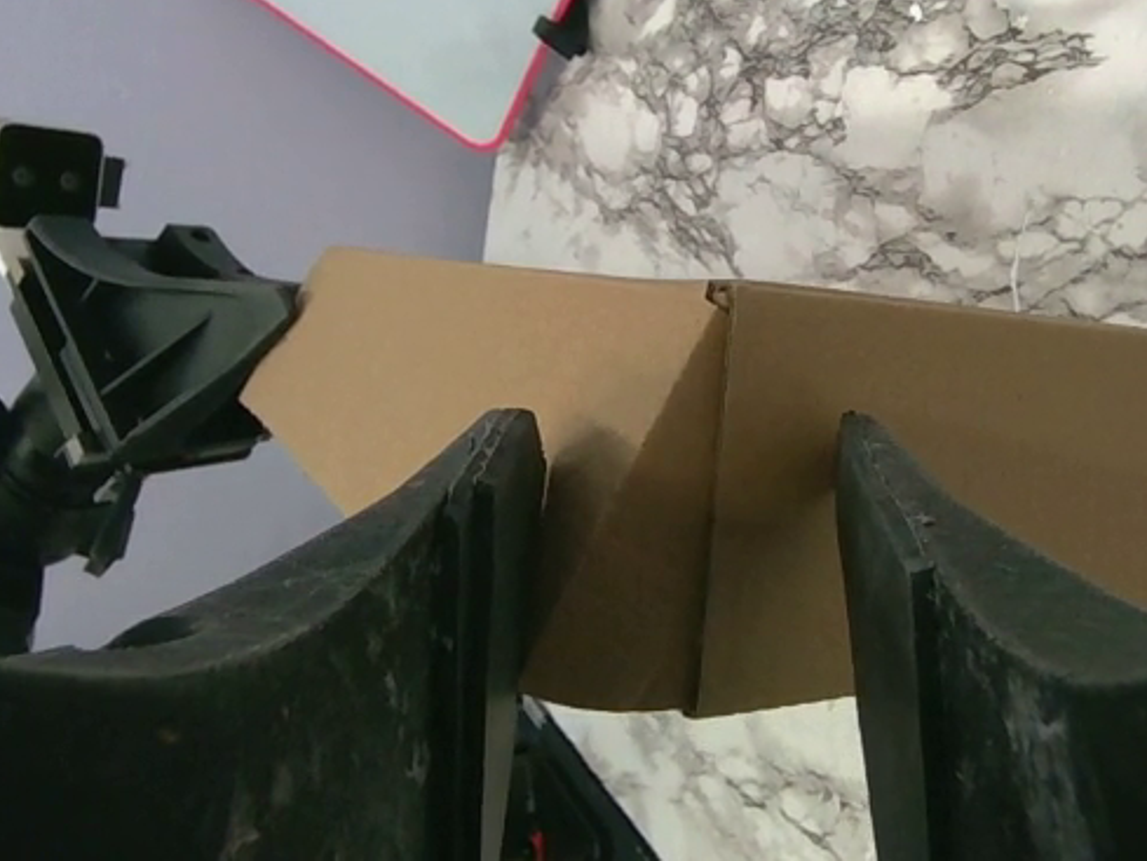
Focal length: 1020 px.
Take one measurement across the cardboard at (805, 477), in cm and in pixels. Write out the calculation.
Actual size ≈ 6.0 cm
Edge pixels: (787, 703), (820, 291)
Apparent size = √((820 − 787)² + (703 − 291)²) = 413 px
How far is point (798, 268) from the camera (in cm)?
43.6
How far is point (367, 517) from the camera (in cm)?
10.1
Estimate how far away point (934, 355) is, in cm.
16.0
